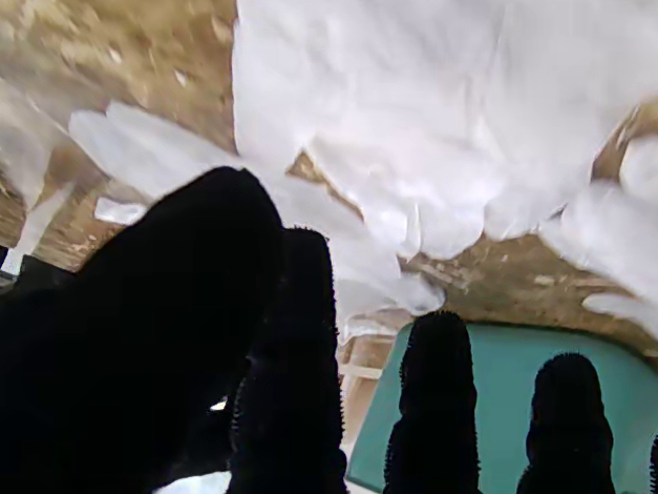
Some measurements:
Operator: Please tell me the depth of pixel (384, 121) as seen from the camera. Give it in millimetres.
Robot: Pixel (384, 121) sits about 215 mm away.
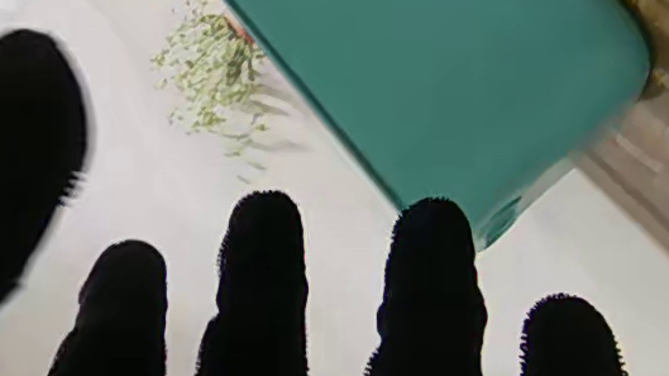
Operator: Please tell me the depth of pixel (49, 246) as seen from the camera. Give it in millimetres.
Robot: Pixel (49, 246) sits about 803 mm away.
